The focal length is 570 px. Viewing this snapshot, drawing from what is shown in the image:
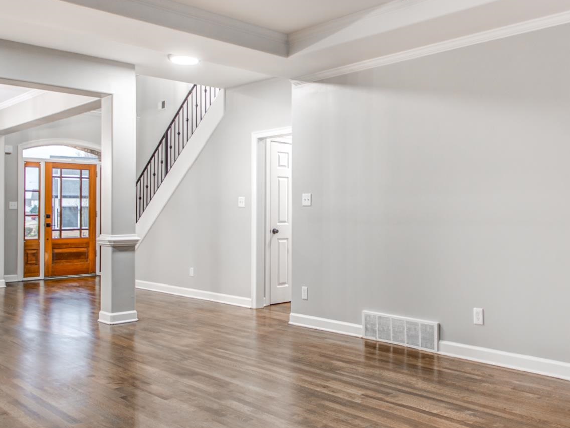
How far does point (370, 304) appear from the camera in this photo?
5.35 meters

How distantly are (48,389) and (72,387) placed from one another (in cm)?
14

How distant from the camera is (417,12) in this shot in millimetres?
4236

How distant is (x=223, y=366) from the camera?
446cm

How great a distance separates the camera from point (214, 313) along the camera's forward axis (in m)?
6.73

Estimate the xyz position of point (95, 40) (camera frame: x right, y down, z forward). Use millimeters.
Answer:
(-1694, -1565, 5412)

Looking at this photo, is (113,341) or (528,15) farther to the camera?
(113,341)

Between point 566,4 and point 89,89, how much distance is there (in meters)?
4.47

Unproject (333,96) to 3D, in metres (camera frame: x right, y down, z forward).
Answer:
(0.50, -1.17, 5.72)

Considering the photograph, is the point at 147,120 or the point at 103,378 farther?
the point at 147,120

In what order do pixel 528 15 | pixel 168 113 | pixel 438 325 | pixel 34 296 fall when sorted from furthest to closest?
pixel 168 113 → pixel 34 296 → pixel 438 325 → pixel 528 15

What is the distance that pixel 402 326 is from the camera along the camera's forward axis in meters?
5.03

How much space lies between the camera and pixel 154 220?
8.74 m

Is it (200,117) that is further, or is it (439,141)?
(200,117)

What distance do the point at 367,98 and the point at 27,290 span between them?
644 centimetres

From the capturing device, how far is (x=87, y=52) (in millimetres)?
5883

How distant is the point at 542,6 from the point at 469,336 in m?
2.55

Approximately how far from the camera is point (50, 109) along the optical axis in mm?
7587

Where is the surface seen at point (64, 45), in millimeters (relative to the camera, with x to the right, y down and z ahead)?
(-2048, -1584, 5648)

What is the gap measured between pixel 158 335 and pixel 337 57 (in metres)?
3.12

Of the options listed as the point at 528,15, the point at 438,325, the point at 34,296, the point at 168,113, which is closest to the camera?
the point at 528,15

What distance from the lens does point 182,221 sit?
26.8 feet

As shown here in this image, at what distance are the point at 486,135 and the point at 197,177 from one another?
14.7 feet
